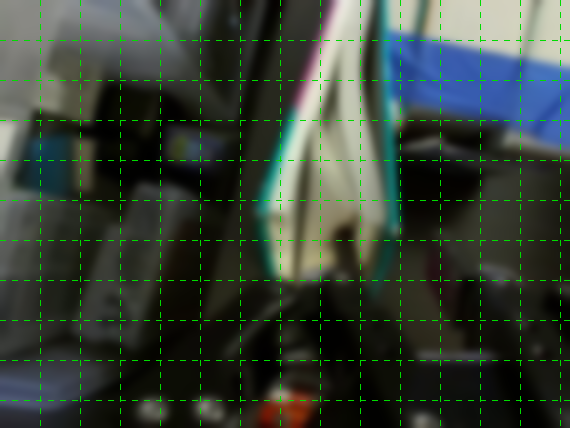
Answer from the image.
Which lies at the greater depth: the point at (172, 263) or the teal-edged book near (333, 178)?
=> the point at (172, 263)
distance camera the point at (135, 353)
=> 384 millimeters
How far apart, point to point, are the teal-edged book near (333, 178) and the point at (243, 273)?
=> 67 millimeters
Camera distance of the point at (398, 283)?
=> 505 millimeters
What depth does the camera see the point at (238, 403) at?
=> 93 millimeters
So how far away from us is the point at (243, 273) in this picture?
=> 199 millimeters
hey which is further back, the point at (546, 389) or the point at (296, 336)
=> the point at (296, 336)
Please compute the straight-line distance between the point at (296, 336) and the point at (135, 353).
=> 309 millimeters
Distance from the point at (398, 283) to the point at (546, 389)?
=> 443 millimeters
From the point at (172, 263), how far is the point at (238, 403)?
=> 288 millimeters
